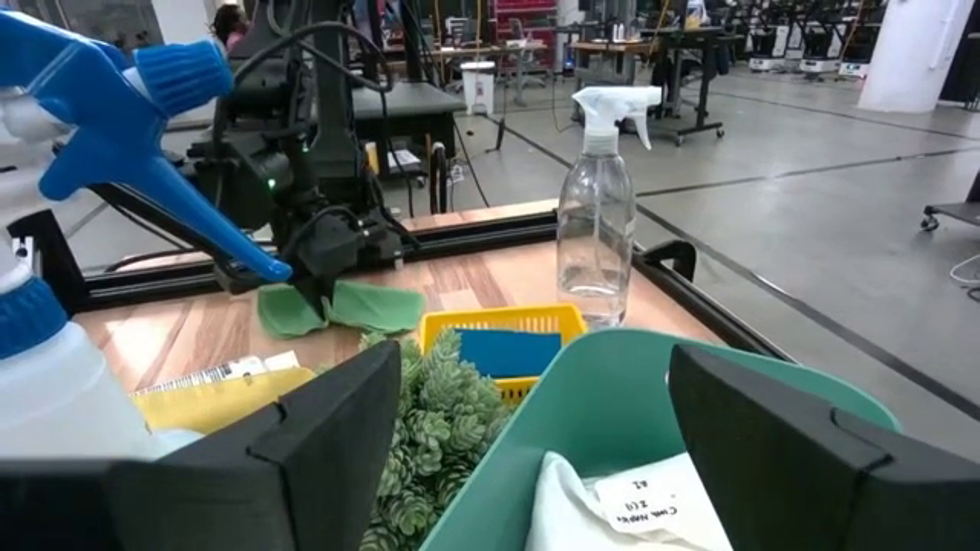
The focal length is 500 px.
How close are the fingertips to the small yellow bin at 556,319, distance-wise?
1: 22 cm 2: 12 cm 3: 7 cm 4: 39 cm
4: 39 cm
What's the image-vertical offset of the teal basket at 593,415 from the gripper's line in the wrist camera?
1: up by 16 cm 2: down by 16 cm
2: down by 16 cm
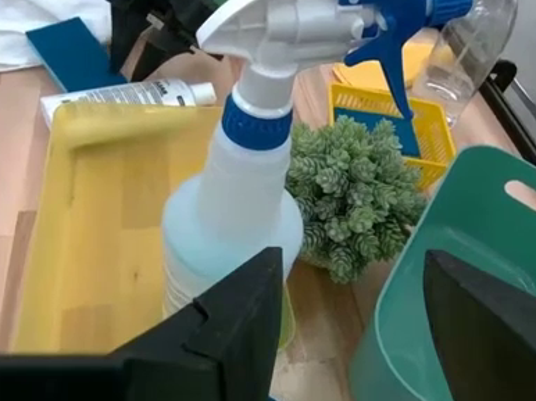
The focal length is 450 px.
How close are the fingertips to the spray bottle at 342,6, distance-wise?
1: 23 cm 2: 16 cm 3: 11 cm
3: 11 cm
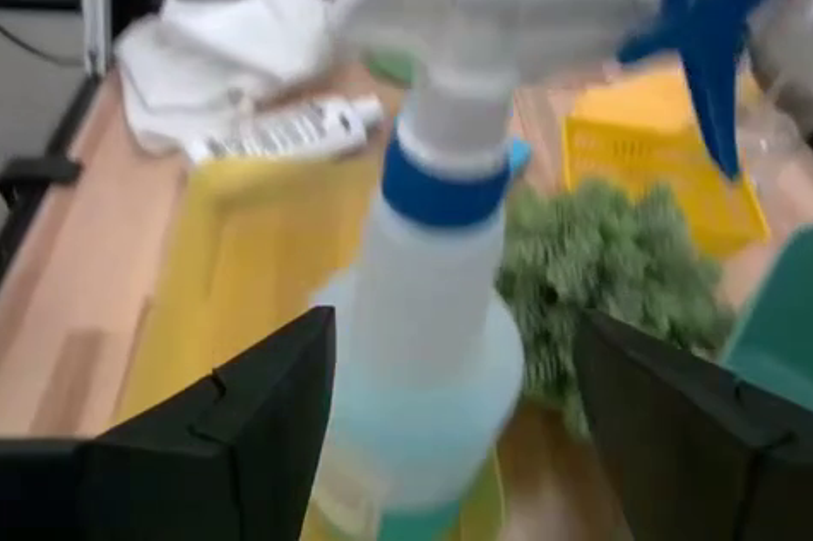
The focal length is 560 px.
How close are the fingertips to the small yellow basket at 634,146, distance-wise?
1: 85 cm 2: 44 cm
2: 44 cm
